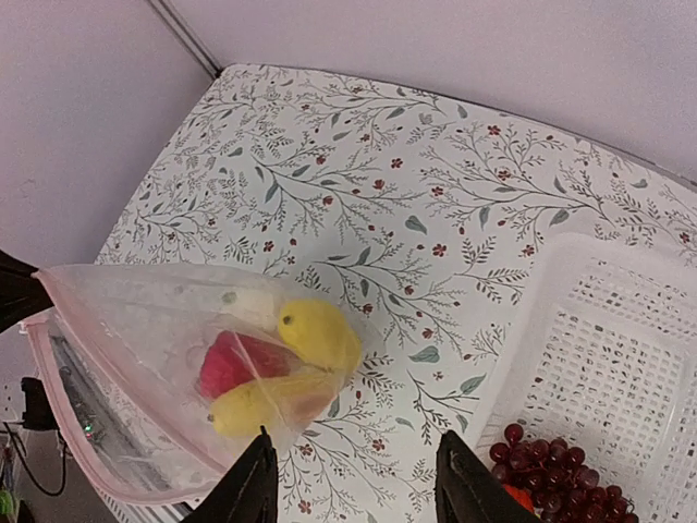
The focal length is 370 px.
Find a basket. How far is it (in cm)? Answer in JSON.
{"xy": [596, 373], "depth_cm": 32.5}
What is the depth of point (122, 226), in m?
0.66
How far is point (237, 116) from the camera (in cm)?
64.9
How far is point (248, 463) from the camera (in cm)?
7.5
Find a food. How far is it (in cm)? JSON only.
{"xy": [316, 329], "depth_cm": 31.4}
